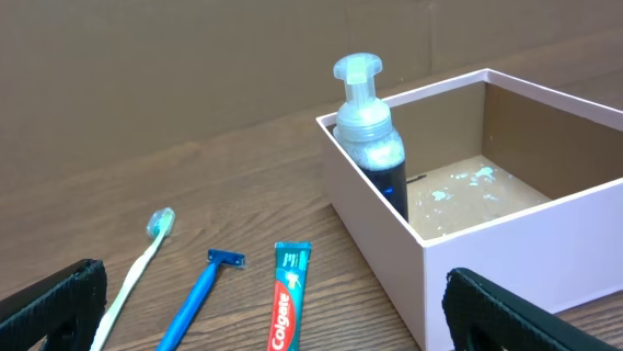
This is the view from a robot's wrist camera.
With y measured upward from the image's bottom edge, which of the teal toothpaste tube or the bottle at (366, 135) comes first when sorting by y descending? the bottle
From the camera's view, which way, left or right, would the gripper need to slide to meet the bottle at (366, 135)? right
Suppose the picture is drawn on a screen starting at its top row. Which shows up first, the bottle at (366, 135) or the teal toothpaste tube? the bottle
